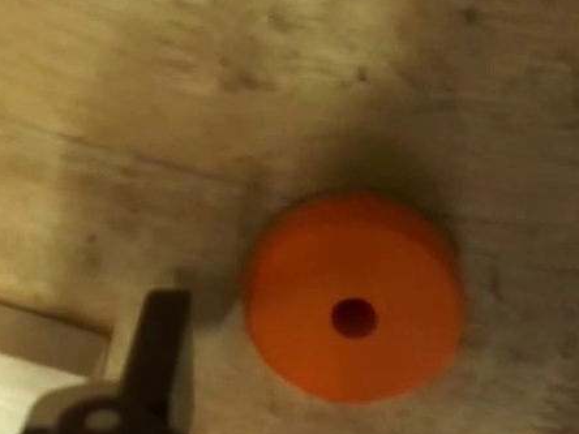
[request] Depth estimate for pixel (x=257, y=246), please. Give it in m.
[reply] 0.16m
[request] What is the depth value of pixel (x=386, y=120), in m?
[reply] 0.15m
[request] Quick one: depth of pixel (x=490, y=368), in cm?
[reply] 17cm
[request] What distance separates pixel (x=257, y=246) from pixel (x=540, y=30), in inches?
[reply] 2in
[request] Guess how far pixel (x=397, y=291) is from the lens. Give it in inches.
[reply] 6in
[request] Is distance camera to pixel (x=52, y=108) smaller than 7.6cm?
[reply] no
